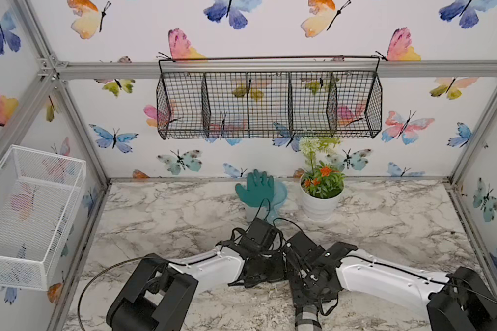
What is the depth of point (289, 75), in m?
0.945
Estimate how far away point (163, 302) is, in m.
0.522
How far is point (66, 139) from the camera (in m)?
1.068
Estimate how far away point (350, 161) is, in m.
1.236
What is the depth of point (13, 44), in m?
0.842
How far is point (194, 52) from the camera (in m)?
0.945
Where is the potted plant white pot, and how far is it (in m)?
(321, 188), 1.025 m
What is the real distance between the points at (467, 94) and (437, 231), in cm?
39.4
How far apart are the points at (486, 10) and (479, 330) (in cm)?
76.4
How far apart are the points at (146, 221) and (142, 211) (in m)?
0.048
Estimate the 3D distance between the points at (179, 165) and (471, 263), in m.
0.935
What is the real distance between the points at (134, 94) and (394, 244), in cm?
84.9
